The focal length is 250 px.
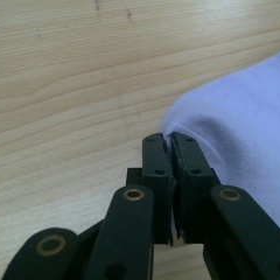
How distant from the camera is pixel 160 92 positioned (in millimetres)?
154

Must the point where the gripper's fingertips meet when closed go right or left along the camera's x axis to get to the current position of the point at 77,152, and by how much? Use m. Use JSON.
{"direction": "left", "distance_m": 0.044}

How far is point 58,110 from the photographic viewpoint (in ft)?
0.486

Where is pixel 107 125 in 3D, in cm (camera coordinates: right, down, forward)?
(-1.8, -0.8, 14.5)

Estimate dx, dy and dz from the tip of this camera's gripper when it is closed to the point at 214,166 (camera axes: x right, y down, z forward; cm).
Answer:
(2.4, 0.5, 0.4)

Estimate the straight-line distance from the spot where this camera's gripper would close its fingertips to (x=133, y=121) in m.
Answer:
0.039

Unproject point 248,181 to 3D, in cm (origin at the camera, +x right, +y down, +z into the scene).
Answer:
(4.8, 1.8, 11.1)

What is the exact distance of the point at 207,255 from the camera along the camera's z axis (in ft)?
0.252

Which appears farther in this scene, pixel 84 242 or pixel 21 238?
pixel 21 238

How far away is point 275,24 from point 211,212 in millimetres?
165

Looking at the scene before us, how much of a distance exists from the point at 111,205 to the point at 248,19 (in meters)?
0.175

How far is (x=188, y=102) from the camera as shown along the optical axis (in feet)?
0.444

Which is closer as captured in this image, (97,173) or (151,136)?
(151,136)

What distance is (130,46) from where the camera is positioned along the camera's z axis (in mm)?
168

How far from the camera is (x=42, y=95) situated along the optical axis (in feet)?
0.501

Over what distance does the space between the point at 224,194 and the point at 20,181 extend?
0.105m

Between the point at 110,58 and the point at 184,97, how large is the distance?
5.5 centimetres

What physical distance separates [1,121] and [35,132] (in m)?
0.022

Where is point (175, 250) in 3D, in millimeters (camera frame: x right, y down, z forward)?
(17, 52, 118)

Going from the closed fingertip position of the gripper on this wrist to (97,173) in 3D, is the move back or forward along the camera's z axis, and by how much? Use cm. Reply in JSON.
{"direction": "forward", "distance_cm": 2.0}

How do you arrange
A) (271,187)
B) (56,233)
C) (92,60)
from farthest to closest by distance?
1. (92,60)
2. (271,187)
3. (56,233)

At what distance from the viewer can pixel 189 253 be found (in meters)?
0.118

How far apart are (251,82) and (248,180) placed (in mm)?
66

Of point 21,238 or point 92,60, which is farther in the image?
point 92,60

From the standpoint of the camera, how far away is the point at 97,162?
0.136m

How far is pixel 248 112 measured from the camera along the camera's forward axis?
0.130 m

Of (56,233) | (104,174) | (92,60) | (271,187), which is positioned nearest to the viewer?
(56,233)
